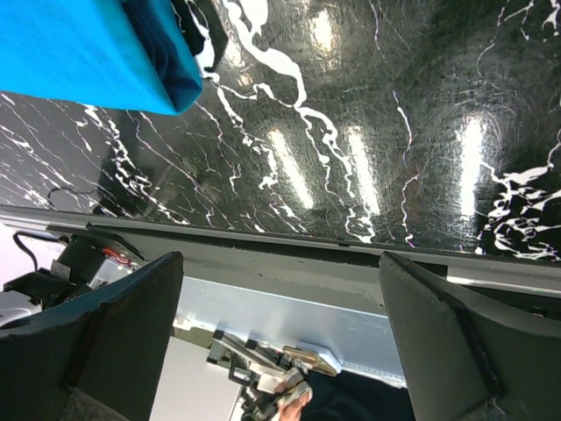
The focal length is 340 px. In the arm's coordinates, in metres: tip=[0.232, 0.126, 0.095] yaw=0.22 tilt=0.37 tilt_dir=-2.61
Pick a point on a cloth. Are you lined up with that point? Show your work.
Cloth: at (103, 53)
Where the gripper would land: (334, 124)
Offset right in the picture ≈ -0.115 m
Offset up in the picture ≈ 0.039 m
Picture right, in the arm's axes = (cos(yaw), sin(yaw)) = (cos(0.22), sin(0.22)) = (0.976, 0.218)
Picture up, in the arm's axes = (-sin(yaw), cos(yaw)) = (-0.218, 0.976)
Move = offset right * picture right + offset up * picture up = -0.115 * (0.976, 0.218) + 0.039 * (-0.218, 0.976) = (-0.121, 0.013) m
New position = tip + move = (0.232, 0.126) + (-0.121, 0.013) = (0.111, 0.139) m
Distance to move = sqrt((-0.121)^2 + 0.013^2) = 0.122 m
Lined up (within 0.02 m)? 0.122 >= 0.02, so no
